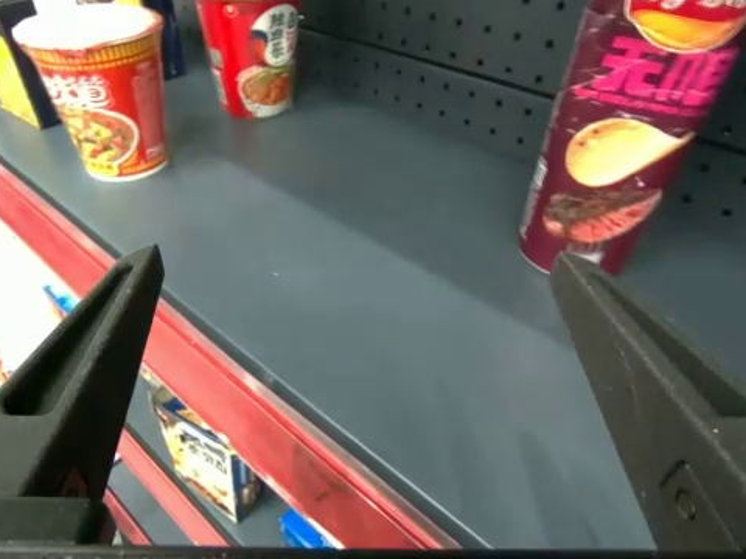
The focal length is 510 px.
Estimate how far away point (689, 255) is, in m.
0.326
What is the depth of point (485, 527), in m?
0.201
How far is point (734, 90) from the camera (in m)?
0.304
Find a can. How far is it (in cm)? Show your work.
Pixel: (249, 25)
Endpoints: (210, 59), (294, 59)
Span in the image = 294 − 210 = 84 px
Real span ≈ 7.2 cm
Distance = focal length × real span / span in the image = 510 × 7.2 / 84 = 43.7 cm
